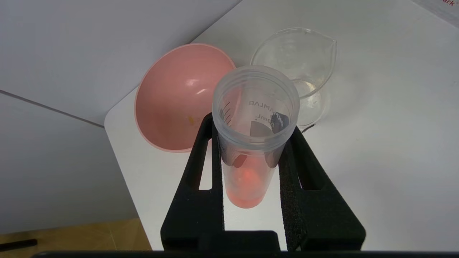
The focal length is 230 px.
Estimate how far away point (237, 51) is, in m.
0.38
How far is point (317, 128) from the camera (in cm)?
30.4
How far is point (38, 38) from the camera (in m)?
0.28
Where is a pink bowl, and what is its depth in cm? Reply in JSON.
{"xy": [182, 78], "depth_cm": 35.5}
